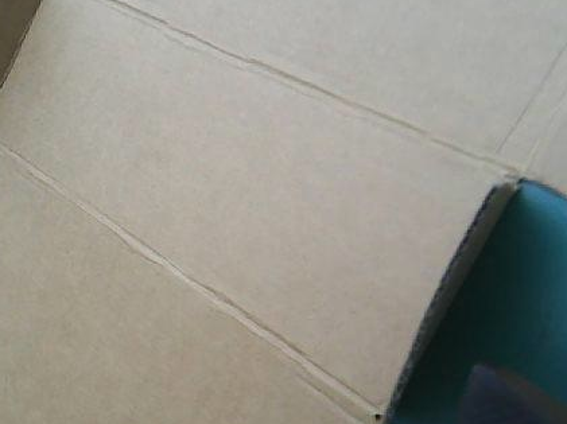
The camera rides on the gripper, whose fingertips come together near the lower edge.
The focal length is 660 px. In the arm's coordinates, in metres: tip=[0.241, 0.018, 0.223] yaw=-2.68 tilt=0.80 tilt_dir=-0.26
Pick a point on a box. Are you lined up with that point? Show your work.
Box: at (218, 213)
Going straight down, the gripper lands at: (444, 375)
Error right in the picture: about -0.097 m
Error up in the picture: about 0.064 m
Picture right, in the arm's axes = (cos(yaw), sin(yaw)) = (cos(-2.68), sin(-2.68)) = (-0.895, -0.445)
Picture up, in the arm's axes = (-sin(yaw), cos(yaw)) = (0.445, -0.895)
Move = error right * picture right + error up * picture up = -0.097 * (-0.895, -0.445) + 0.064 * (0.445, -0.895) = (0.115, -0.014) m
Target = tip + move = (0.241, 0.018) + (0.115, -0.014) = (0.356, 0.004) m
Distance to move = sqrt(0.115^2 + (-0.014)^2) = 0.116 m
Lined up (within 0.02 m)? 0.116 >= 0.02, so no
